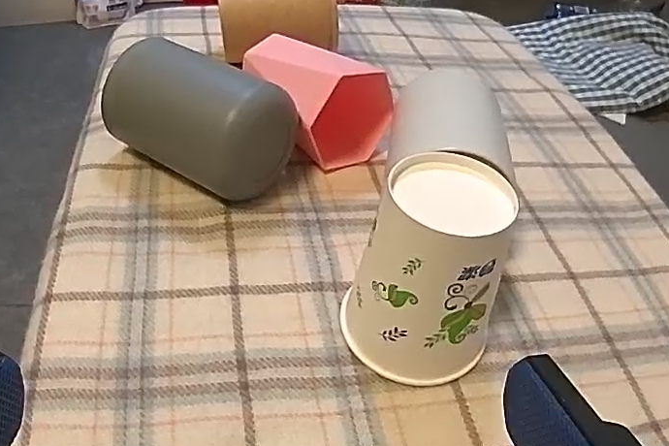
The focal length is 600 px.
### How much distance lies between the brown paper cup at (292, 0) and the white cup at (431, 268), point to point? Reply in plain English.
Just about 27.9 cm.

### Do you think the brown paper cup at (292, 0) or the white cup at (431, 268) is closer to the camera? Reply in plain English.
That's the white cup.

### What is the longest measurement of the white cup at (431, 268)? Reply in plain English.
10.1 cm.

